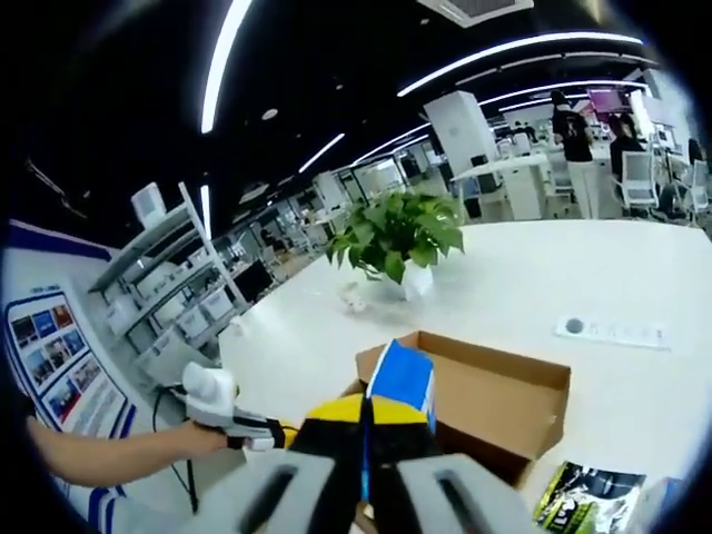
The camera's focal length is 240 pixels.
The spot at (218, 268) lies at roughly 1726 millimetres from the camera.
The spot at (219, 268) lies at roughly 1728 millimetres from the camera.
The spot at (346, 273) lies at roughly 1164 millimetres from the camera.
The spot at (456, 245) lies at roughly 560 millimetres from the camera.
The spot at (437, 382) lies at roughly 336 millimetres from the camera.
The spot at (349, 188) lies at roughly 5963 millimetres from the camera.
